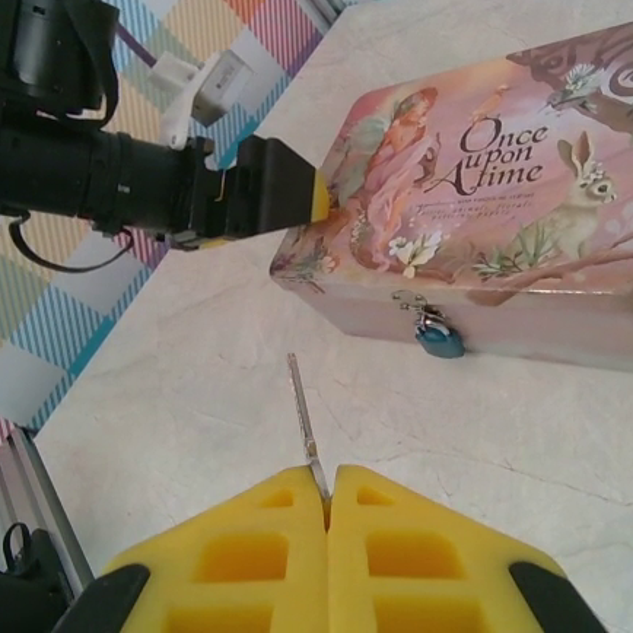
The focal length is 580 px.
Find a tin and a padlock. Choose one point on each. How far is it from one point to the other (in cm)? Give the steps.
Tin: at (557, 196), depth ≈ 28.6 cm
Padlock: at (441, 340), depth ≈ 34.7 cm
Gap in the image plane ≈ 9.0 cm
Depth gap = 34.7 - 28.6 = 6.1 cm
Total distance = sqrt(gap in the image plane^2 + depth gap^2) = sqrt(9.0^2 + 6.1^2) = 10.9 cm
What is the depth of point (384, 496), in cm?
8.1
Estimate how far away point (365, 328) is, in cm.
41.4
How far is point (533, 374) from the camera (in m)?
0.336
